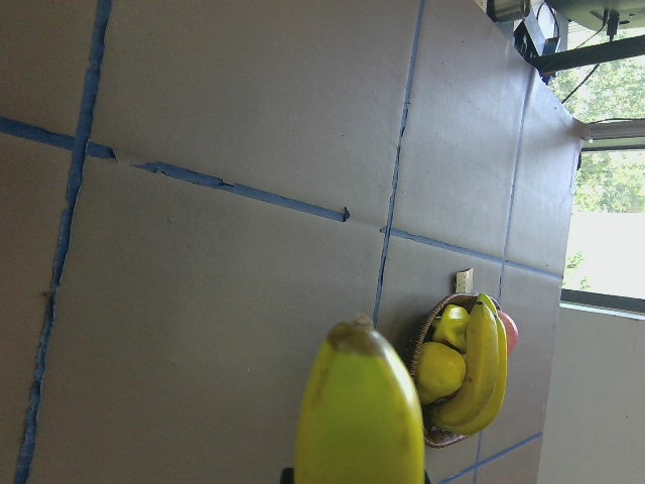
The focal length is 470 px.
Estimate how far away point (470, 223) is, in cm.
80.6
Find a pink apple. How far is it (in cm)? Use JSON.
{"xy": [511, 328], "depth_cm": 75.6}
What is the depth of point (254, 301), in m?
0.471
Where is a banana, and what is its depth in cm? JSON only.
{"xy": [361, 424], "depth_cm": 12.6}
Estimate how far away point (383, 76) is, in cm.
59.6
